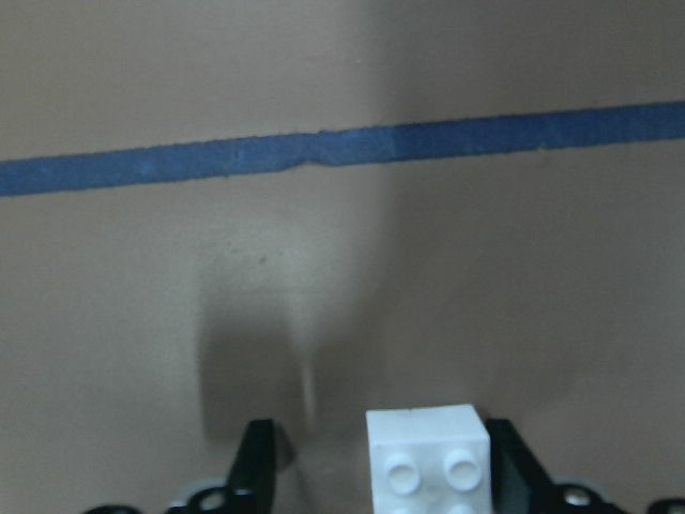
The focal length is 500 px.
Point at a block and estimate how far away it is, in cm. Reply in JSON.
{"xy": [429, 454], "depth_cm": 13.4}
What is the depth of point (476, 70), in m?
0.137
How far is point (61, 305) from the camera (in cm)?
15.0
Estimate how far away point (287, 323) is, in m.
0.150
